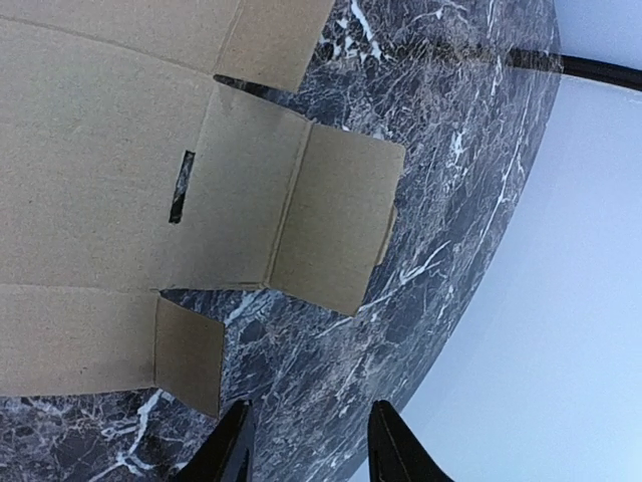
**How far from the tips of my gripper is the cardboard seen at (x=282, y=206)? I need it in cm. Leave out the unit.**
10.5

